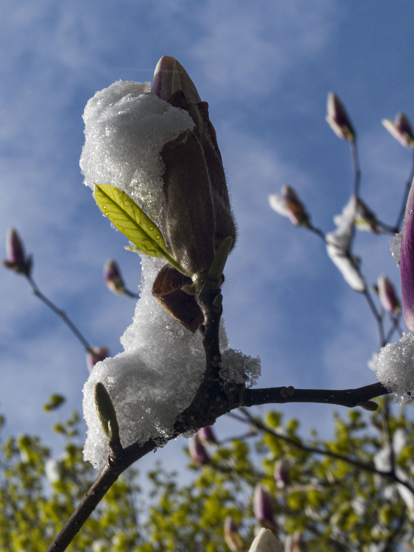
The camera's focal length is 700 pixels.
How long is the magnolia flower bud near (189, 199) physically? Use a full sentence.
From one end to the other, the magnolia flower bud near (189, 199) is roughly 66 millimetres.

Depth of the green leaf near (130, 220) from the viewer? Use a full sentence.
The depth at the green leaf near (130, 220) is 173 millimetres.

